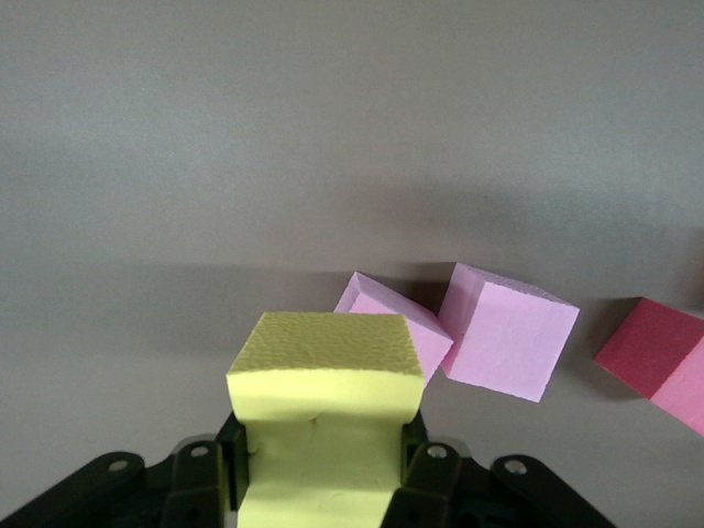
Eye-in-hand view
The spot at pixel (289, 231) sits two hundred ninety-one millimetres from the camera.
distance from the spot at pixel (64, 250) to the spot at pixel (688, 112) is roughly four hundred thirty-two millimetres
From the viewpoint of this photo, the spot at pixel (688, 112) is two hundred eighty-four millimetres away.
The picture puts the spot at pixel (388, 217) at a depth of two hundred ninety-one millimetres.
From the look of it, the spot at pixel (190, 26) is two hundred sixty-two millimetres from the camera.
